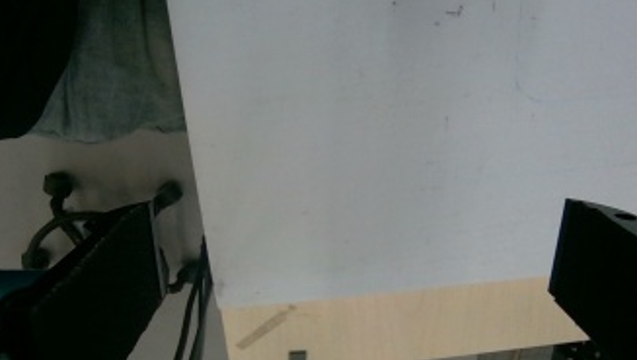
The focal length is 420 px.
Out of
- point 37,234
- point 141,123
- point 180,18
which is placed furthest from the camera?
point 37,234

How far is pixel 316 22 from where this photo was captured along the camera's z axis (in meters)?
0.359

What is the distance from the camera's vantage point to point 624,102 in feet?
1.362

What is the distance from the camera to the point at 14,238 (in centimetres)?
108.7

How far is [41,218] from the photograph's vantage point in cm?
107.7

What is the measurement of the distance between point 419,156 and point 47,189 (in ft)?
3.166

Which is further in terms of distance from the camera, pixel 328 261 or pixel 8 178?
pixel 8 178

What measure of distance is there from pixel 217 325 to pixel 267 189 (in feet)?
3.225

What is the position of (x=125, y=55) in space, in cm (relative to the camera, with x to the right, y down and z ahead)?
(-20.3, -13.1, 44.2)

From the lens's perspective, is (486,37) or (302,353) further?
(302,353)

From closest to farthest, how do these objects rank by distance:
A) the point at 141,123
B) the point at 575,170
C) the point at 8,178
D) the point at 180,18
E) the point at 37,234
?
the point at 180,18, the point at 575,170, the point at 141,123, the point at 37,234, the point at 8,178

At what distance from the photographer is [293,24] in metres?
0.358

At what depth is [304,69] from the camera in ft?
1.217

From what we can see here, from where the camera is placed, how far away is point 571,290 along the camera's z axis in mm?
93

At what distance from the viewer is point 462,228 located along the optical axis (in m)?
0.441

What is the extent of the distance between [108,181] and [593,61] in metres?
1.040

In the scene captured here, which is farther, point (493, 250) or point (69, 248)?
point (69, 248)

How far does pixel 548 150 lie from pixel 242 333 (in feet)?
1.249

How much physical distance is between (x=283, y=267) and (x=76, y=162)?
84.1cm

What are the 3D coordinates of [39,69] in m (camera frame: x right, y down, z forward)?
(-0.271, -0.108, 0.405)

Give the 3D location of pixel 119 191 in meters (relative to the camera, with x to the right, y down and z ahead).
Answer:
(-0.512, 0.030, 1.075)

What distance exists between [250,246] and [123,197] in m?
0.792

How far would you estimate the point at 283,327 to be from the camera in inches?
19.07
